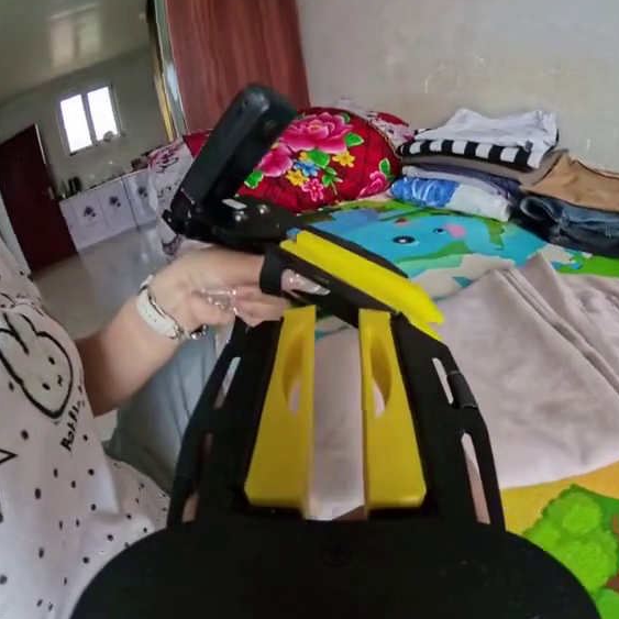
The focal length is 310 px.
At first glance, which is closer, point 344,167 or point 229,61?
point 344,167

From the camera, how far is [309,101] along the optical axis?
2.153 m

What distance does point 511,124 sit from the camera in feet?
3.028

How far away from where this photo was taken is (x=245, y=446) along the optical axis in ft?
0.225

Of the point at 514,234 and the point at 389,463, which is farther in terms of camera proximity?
the point at 514,234

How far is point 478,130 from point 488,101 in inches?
12.47

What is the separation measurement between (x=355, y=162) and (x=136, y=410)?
4.156ft

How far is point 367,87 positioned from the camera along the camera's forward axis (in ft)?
5.362

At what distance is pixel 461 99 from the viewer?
1182mm

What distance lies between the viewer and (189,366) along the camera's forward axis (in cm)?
67.6

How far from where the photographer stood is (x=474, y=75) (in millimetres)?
1062

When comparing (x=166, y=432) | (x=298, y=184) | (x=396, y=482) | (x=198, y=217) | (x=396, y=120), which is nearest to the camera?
(x=396, y=482)

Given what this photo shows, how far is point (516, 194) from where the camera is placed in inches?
32.01

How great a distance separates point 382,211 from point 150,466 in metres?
1.100

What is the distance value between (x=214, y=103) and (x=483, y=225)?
1.913m

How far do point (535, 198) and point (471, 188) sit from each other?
277 mm

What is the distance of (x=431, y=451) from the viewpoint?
2.53 inches

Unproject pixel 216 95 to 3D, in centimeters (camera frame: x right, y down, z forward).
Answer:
(-66.4, -145.8, 178.8)

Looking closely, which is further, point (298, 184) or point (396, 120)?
point (396, 120)

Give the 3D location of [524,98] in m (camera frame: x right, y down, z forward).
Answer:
(0.887, -0.899, 0.923)

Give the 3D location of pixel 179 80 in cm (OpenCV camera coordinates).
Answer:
(-88.8, -150.4, 164.1)

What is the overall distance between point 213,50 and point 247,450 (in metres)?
2.445

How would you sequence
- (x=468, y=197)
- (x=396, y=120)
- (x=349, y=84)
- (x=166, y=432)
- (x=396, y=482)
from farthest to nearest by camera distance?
(x=349, y=84) > (x=396, y=120) > (x=468, y=197) > (x=166, y=432) > (x=396, y=482)
